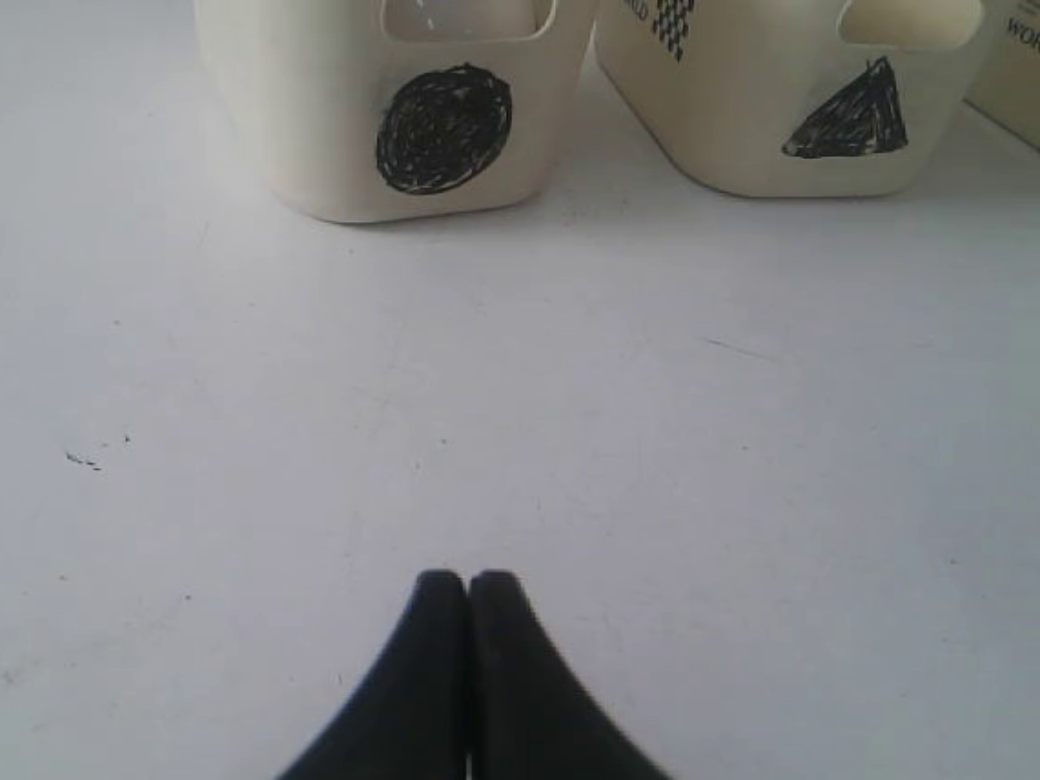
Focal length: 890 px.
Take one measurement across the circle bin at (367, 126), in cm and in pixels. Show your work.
Real size ≈ 18.3 cm
Opposite edges: (230, 111), (565, 111)
Size in pixels = 565 − 230 = 335 px
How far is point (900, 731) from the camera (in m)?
0.285
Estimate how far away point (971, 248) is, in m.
0.543
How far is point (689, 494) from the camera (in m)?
0.358
